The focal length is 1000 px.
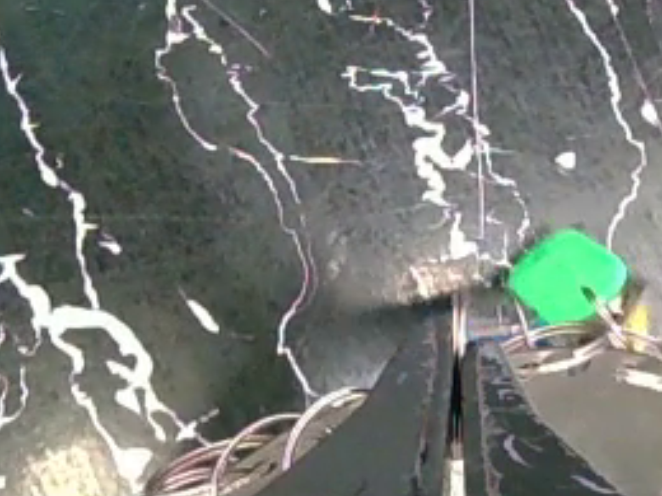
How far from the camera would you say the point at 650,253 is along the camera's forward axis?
259 millimetres

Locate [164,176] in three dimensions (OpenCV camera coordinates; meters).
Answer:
(-0.040, -0.018, 0.254)

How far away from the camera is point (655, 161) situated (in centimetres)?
26.0

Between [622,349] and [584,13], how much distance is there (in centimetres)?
9.0

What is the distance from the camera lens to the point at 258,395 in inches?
10.00

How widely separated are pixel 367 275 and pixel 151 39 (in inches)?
3.14

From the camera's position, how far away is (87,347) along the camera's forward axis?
253 millimetres

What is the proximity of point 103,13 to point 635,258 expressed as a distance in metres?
0.15

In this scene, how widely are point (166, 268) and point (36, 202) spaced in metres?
0.04

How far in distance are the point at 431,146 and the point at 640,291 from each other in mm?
68

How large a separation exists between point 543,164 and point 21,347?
13.8 centimetres

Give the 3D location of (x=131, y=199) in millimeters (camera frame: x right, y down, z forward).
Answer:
(-48, -12, 254)

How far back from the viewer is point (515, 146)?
0.26m

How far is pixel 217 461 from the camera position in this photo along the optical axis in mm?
252

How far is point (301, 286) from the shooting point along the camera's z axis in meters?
0.26

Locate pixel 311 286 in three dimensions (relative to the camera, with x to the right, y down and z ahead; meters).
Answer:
(-0.004, 0.010, 0.255)

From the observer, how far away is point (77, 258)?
0.25m

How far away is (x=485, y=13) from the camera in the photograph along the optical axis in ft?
0.85
